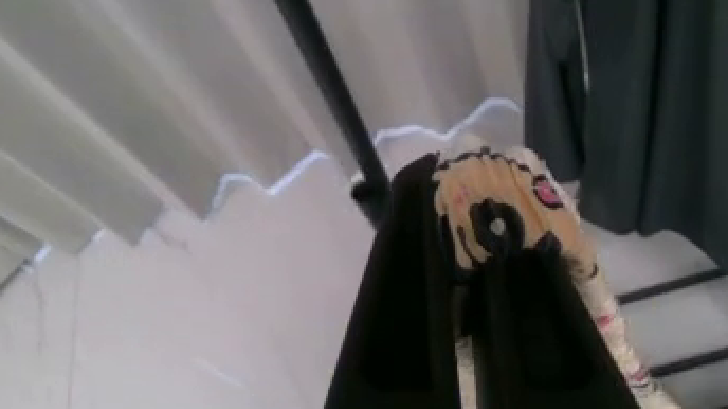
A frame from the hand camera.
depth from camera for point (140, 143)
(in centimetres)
139 cm from the camera.
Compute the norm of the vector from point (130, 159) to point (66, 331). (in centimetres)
I get 46 cm.
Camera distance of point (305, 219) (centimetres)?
Roughly 154 cm from the viewpoint.
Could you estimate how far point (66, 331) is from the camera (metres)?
Roughly 1.58 m from the viewpoint.
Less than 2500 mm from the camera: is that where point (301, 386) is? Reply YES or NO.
YES
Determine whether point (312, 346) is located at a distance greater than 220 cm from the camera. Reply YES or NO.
NO
